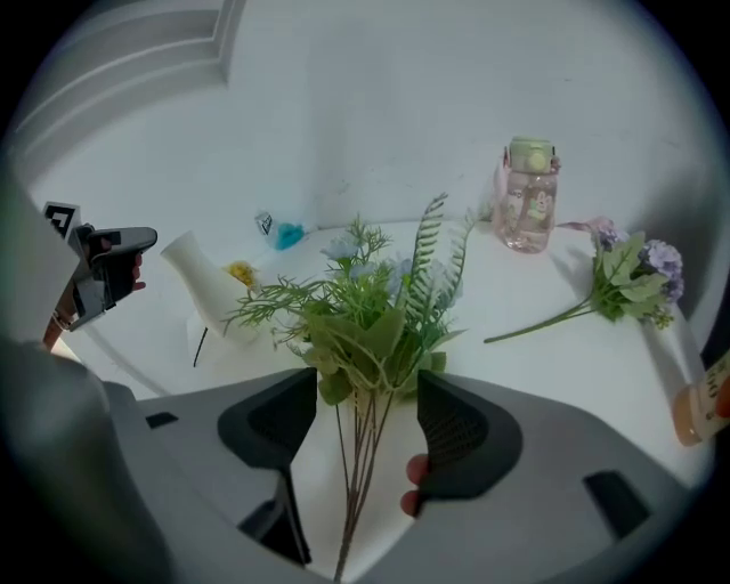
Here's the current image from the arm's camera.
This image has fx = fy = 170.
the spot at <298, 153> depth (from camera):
19 in
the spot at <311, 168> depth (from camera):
20 in
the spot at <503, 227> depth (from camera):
10 in
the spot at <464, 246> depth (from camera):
11 in
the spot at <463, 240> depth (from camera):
11 in
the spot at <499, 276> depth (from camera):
8 in
